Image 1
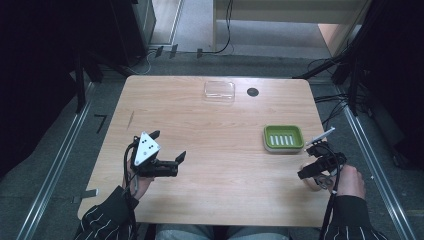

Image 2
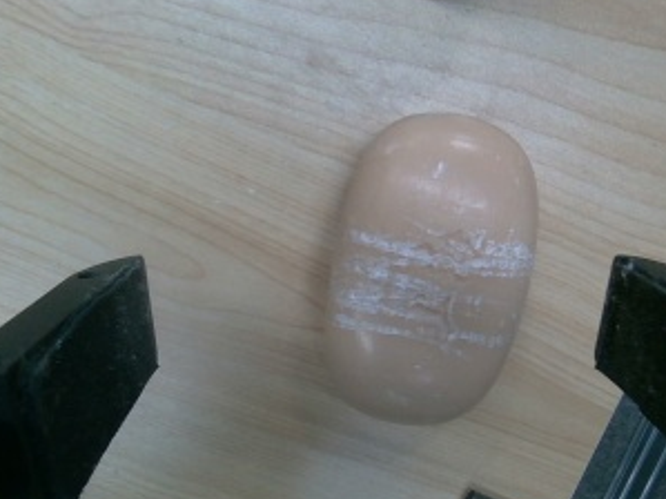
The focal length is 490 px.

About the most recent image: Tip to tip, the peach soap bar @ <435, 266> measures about 87 millimetres.
